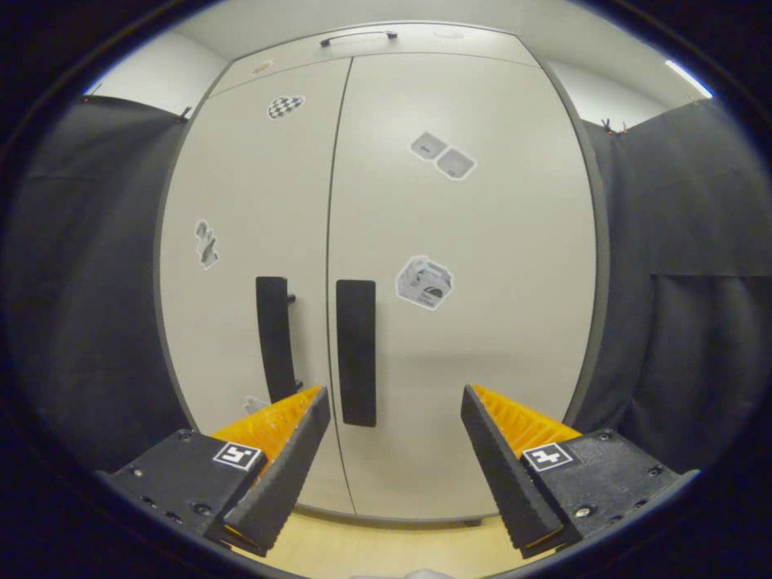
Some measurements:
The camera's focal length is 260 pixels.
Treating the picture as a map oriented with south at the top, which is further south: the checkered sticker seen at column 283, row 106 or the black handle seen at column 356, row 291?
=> The checkered sticker.
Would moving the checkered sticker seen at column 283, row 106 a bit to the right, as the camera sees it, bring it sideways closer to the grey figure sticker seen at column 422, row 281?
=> Yes.
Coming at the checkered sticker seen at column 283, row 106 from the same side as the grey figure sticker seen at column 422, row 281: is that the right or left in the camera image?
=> Right.
